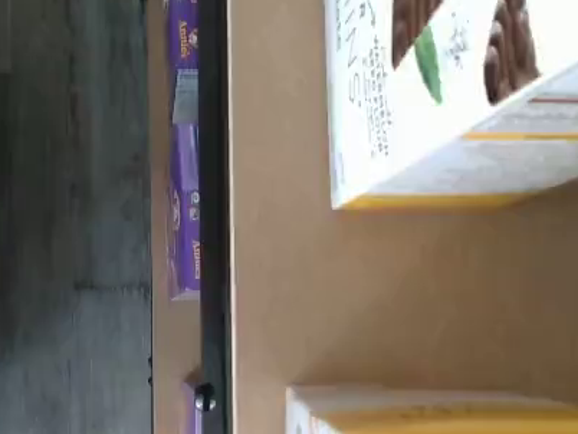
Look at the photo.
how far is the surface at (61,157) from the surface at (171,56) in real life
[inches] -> 11.0 inches
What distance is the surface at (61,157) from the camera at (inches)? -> 37.9 inches
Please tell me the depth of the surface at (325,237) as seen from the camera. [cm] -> 25.4 centimeters
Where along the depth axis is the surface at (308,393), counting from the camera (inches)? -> 8.8 inches
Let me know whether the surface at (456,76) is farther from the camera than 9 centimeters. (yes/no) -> Yes
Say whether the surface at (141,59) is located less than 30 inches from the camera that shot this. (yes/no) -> No
